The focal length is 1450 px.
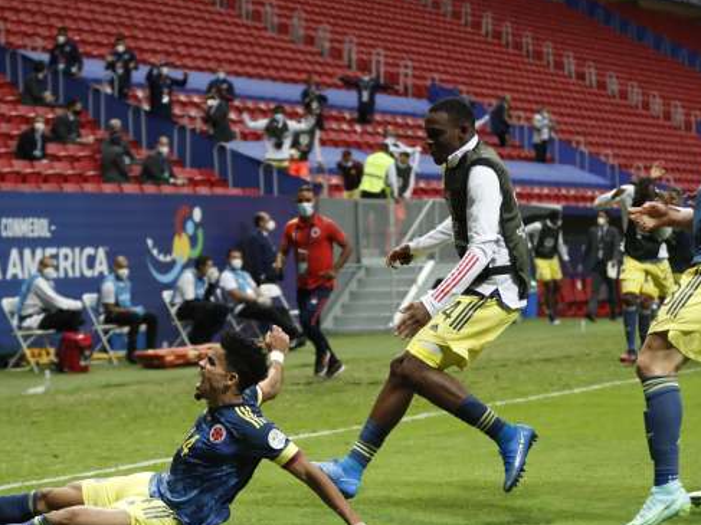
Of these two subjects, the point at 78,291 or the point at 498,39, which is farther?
the point at 498,39

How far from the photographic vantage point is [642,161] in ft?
139

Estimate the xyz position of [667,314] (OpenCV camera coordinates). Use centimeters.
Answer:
(145, 24, 666)

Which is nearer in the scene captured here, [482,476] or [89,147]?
[482,476]

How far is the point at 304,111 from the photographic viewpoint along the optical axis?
29.9m

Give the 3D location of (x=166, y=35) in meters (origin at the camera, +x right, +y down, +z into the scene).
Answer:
(-4.19, -5.17, 33.03)

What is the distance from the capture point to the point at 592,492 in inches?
319

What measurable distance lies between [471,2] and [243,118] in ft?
67.6

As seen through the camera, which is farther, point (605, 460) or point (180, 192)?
point (180, 192)

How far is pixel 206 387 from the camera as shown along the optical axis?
671cm

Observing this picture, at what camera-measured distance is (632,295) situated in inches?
653

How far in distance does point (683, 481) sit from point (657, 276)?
8130 millimetres

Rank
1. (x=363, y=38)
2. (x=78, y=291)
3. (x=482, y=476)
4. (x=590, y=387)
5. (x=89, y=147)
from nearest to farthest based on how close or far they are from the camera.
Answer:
(x=482, y=476)
(x=590, y=387)
(x=78, y=291)
(x=89, y=147)
(x=363, y=38)

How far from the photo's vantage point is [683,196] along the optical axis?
9.48 metres

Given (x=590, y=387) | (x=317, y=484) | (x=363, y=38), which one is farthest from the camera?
(x=363, y=38)

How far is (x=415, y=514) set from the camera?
751 centimetres

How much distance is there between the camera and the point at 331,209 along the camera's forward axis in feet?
83.8

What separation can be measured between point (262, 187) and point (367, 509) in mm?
18270

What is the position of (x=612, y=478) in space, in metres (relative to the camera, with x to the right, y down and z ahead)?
(1.55, 1.28, 8.64)

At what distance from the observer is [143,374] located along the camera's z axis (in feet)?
59.4

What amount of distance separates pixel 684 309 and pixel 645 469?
2.63 metres

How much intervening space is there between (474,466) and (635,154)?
3437cm

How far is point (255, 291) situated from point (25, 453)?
11.2 metres
